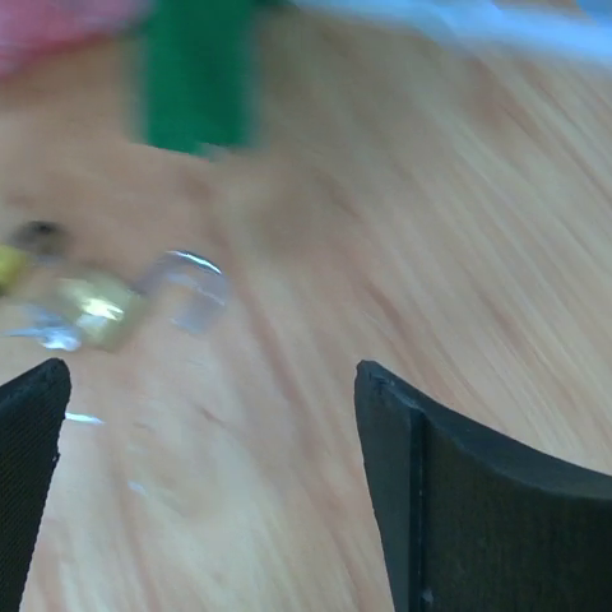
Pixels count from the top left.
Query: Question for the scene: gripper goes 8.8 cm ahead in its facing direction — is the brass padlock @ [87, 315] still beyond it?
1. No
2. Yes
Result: 2
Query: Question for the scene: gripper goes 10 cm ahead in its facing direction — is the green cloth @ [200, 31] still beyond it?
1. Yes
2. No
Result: 1
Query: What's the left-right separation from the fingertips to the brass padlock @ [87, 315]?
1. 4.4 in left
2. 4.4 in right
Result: 1
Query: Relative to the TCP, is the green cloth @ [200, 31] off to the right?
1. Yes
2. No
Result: 2
